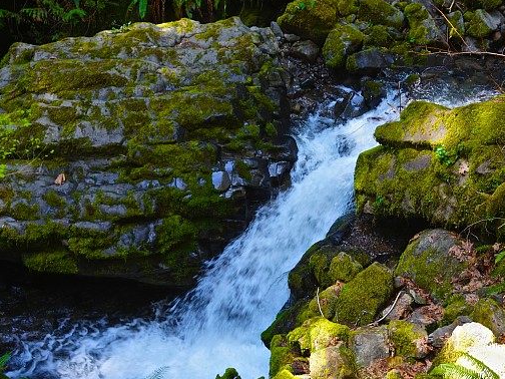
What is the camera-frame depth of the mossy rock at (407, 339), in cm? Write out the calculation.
Edge pixels: (389, 337), (427, 337)
Physical span across the view ≈ 27.9 cm
Span in the image = 427 - 389 = 38 px
Focal length ≈ 570 px
Depth = focal length * physical span / span in the image = 570 * 27.9 / 38 = 418.5 cm
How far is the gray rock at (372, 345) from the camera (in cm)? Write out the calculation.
Edge pixels: (367, 327), (367, 367)
Physical span across the view ≈ 28.6 cm
Span in the image = 367 - 327 = 40 px
Depth = focal length * physical span / span in the image = 570 * 28.6 / 40 = 407.6 cm
